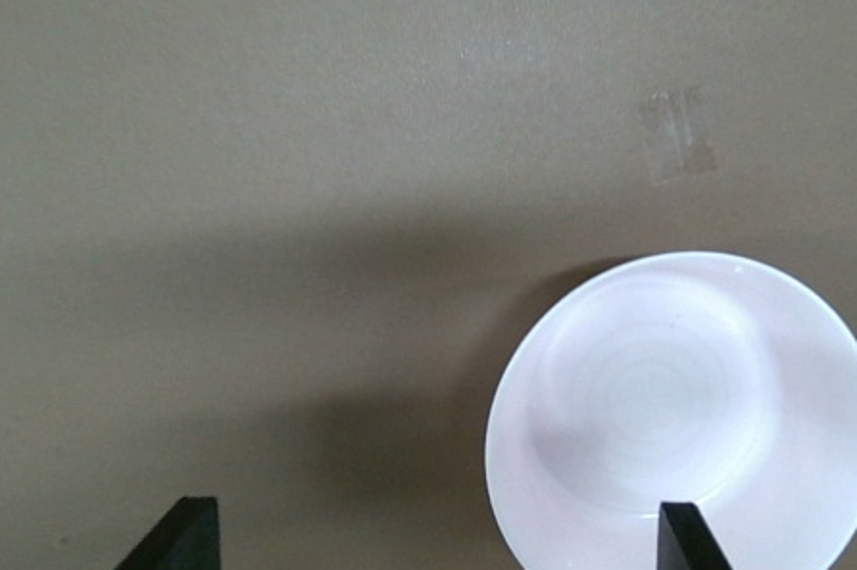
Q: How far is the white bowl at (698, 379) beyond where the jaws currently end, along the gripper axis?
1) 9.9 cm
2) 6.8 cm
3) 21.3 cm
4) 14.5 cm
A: 1
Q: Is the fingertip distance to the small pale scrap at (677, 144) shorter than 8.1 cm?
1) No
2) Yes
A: 1
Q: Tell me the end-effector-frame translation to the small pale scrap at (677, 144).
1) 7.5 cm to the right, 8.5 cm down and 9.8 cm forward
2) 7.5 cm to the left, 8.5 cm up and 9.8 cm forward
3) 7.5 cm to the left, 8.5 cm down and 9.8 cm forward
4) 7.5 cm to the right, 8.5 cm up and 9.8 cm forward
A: 4
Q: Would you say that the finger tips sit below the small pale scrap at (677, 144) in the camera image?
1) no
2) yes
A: 2
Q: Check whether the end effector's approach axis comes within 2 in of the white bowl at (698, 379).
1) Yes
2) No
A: 2
